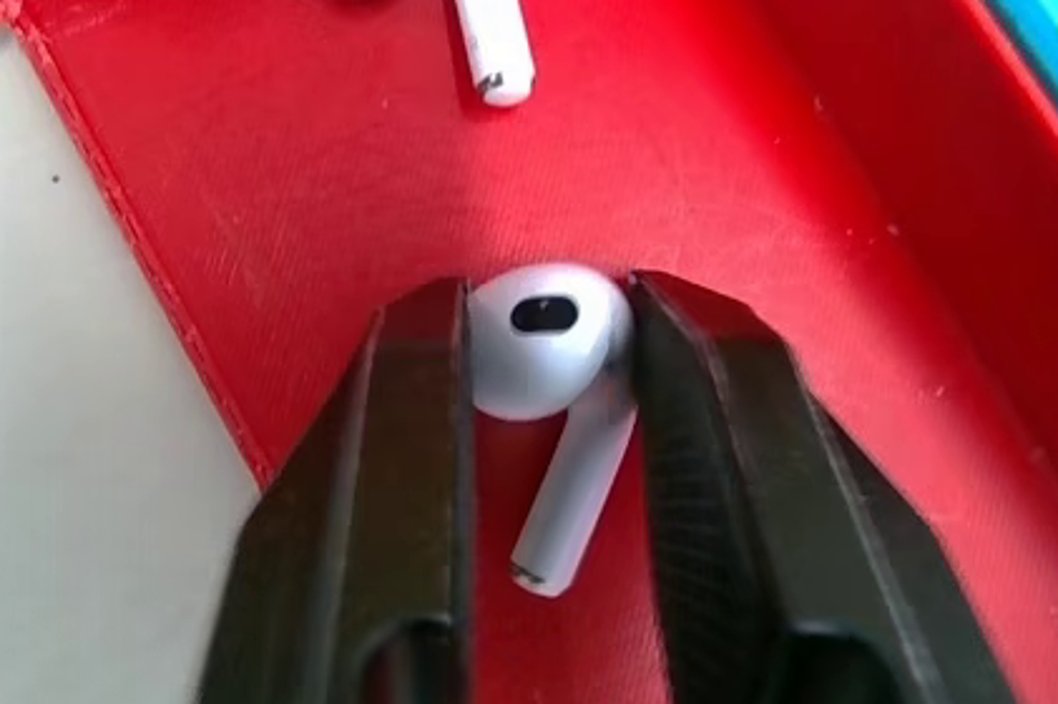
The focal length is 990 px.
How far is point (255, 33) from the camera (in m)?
0.112
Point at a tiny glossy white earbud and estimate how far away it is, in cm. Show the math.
Position in the image: (551, 325)
Endpoints: (547, 264), (566, 586)
Size in pixels = sqrt((566 - 547)**2 + (586 - 264)**2) = 323 px
True size ~ 3.2 cm
Depth = focal length * true size / size in pixels = 990 * 3.2 / 323 = 9.8 cm
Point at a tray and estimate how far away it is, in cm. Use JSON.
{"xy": [785, 111], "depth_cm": 11.2}
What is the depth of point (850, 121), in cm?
10.9
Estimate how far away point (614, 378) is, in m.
0.098
